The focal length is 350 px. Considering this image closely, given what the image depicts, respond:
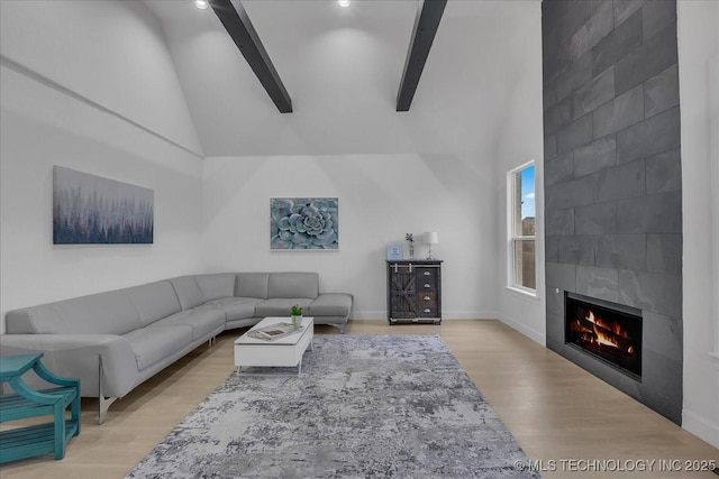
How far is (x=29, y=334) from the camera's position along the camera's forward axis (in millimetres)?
2736

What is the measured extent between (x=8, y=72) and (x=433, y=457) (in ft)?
13.9

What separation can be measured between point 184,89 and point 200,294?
302cm

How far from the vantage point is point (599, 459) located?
2148 millimetres

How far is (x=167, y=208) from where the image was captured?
5.10 meters

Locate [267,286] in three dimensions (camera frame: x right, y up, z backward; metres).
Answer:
(-1.48, -0.76, -5.72)

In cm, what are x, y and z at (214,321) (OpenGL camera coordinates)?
(-176, -99, -429)

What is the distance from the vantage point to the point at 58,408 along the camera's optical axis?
2.21 metres

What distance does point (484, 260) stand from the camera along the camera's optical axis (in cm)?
602

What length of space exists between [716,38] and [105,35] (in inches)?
203

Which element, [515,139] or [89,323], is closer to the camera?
[89,323]

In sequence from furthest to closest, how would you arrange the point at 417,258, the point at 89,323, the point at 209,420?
1. the point at 417,258
2. the point at 89,323
3. the point at 209,420

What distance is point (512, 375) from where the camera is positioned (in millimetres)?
3469

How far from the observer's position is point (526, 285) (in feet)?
17.1

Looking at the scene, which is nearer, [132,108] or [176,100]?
[132,108]

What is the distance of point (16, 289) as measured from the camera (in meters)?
2.85

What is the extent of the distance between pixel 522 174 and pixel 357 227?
2697 mm

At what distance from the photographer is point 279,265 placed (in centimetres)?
609

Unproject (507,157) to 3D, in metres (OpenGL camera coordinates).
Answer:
(2.30, 1.27, -5.49)

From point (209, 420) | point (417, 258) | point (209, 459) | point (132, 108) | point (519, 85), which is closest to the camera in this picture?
point (209, 459)

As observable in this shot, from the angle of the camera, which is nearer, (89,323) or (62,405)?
(62,405)

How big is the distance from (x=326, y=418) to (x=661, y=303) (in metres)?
2.65

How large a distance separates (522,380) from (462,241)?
118 inches
